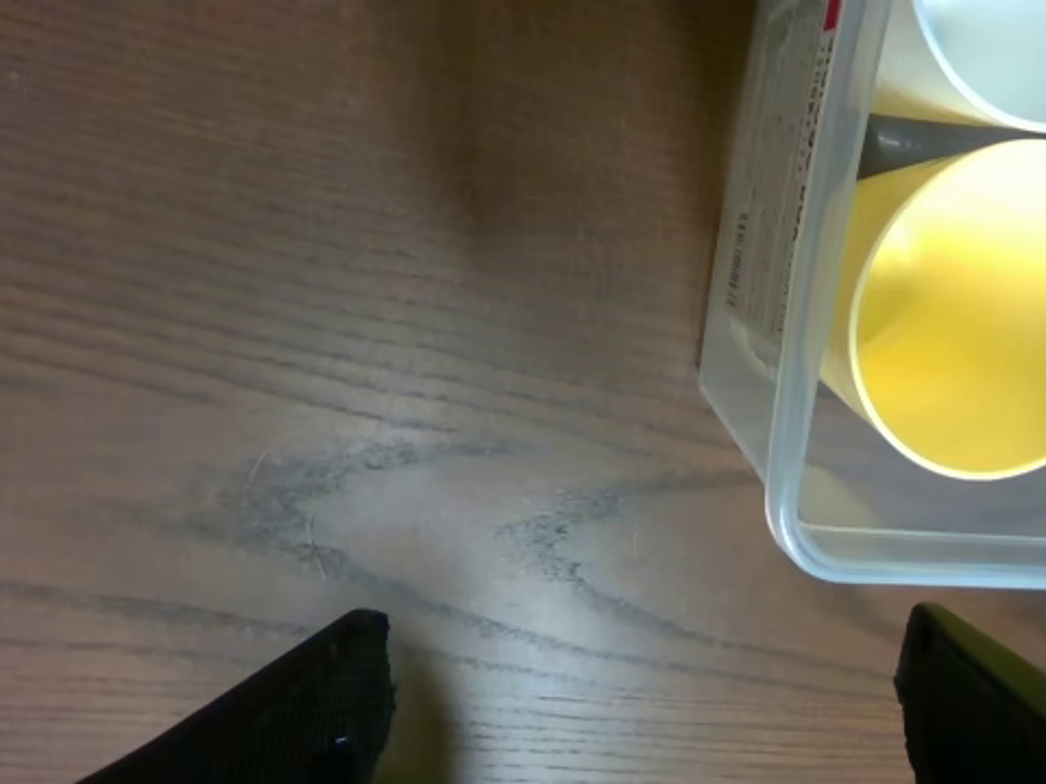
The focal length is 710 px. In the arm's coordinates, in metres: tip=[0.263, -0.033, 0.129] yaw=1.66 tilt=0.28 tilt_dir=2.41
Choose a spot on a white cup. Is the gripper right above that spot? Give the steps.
White cup: pixel (1040, 66)
Going straight down, the gripper lands at: (537, 382)
Gap right in the picture ≈ 0.101 m
Gap up in the picture ≈ 0.085 m
Picture right, in the arm's axes = (cos(yaw), sin(yaw)) = (cos(1.66), sin(1.66)) = (-0.089, 0.996)
Picture up, in the arm's axes = (-sin(yaw), cos(yaw)) = (-0.996, -0.089)
Move = gap right × picture right + gap up × picture up = 0.101 × (-0.089, 0.996) + 0.085 × (-0.996, -0.089) = (-0.094, 0.093) m
New position = tip + move = (0.263, -0.033) + (-0.094, 0.093) = (0.169, 0.060) m
Distance to move = √((-0.094)² + 0.093²) = 0.132 m
Lined up (within 0.02 m)? 0.132 ≥ 0.02, so no
